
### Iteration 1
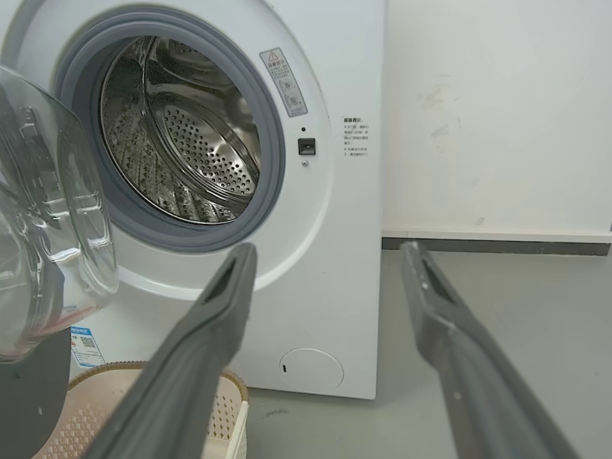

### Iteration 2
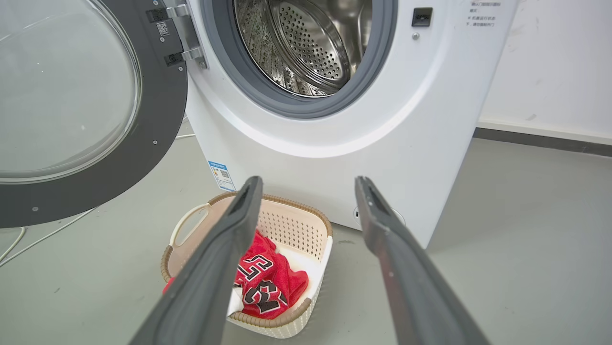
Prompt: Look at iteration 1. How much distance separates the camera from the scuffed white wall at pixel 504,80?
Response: 35 inches

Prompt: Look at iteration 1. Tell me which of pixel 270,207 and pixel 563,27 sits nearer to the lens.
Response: Pixel 270,207

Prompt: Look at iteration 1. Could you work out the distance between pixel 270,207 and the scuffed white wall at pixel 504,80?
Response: 29 inches

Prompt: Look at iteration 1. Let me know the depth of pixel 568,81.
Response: 34 inches

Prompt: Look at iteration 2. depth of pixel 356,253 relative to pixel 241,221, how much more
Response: 19 inches

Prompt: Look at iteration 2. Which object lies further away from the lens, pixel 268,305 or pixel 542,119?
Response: Pixel 542,119

